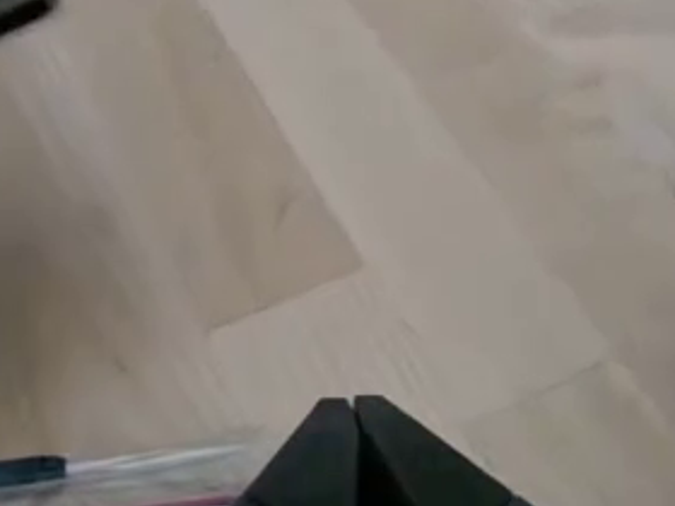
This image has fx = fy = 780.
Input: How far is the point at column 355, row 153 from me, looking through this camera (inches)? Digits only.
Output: 9.1
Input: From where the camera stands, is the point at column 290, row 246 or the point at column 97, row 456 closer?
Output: point at column 97, row 456
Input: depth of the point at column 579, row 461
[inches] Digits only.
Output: 7.2
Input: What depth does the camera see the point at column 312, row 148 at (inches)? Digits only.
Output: 9.1
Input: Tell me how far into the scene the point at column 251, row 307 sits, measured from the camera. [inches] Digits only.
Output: 7.8
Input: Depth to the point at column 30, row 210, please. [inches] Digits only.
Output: 8.2
